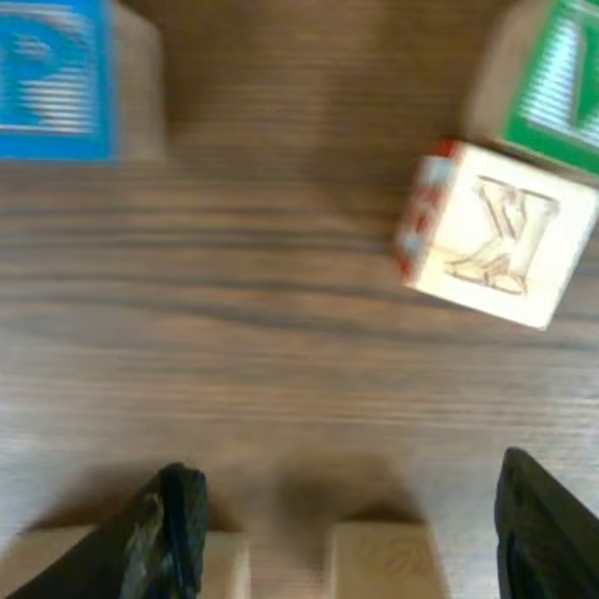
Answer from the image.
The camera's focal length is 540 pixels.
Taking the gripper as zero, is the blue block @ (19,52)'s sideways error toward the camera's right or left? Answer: left
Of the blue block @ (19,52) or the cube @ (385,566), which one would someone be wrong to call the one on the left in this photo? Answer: the cube
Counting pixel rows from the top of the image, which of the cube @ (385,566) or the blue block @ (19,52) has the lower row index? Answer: the blue block
